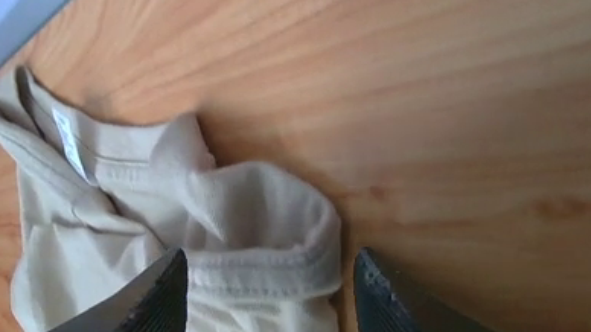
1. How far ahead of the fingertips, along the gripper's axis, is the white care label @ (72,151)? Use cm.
About 9.5 centimeters.
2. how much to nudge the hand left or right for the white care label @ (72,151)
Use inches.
Left 3.4 inches.
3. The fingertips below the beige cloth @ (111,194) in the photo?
Yes.
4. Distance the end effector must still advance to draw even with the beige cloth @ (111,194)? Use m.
About 0.076 meters.
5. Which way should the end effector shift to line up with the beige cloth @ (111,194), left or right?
Left.
